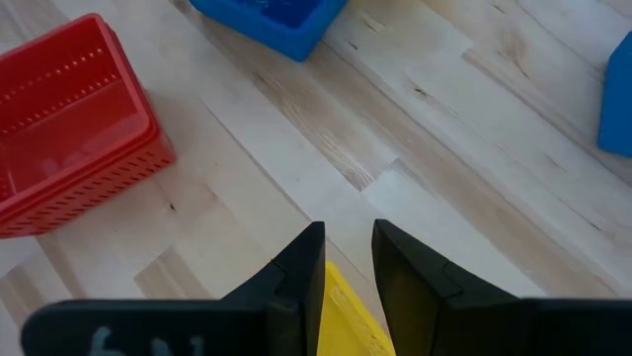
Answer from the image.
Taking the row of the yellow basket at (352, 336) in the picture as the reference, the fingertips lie above it.
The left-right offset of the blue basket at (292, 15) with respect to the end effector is 3.6 centimeters to the left.
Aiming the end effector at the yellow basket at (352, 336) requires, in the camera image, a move down.
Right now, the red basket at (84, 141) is 28.4 centimeters from the gripper tips.
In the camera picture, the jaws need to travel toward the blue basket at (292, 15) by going up.
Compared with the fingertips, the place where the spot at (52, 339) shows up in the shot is lower.
